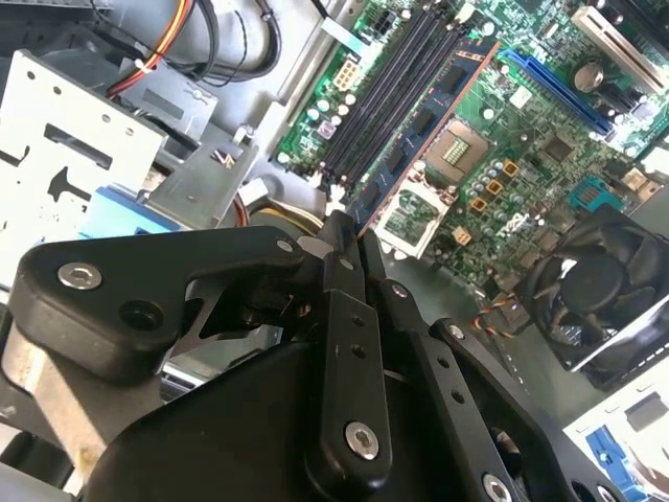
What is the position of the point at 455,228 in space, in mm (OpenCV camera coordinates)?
(106, -19, 359)

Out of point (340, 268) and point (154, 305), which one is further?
point (340, 268)

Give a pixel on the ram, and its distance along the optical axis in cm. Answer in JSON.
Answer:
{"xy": [418, 136], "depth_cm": 15.2}

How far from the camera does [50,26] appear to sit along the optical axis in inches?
8.65

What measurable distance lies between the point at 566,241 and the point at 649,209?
0.198ft

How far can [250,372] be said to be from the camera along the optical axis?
2.92 inches

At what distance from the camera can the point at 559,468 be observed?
79mm

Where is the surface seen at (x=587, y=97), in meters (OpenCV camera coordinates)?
(0.188, -0.113, 0.302)

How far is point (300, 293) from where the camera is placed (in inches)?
4.27

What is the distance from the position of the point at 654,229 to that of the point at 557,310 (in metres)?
0.088

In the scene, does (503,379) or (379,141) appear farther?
(379,141)

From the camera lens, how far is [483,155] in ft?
1.068

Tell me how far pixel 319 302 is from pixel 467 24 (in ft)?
0.821

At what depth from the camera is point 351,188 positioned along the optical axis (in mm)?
334

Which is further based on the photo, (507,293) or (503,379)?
(507,293)

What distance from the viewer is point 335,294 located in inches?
3.80

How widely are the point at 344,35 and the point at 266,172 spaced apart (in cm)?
12.4

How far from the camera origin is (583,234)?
0.298 meters
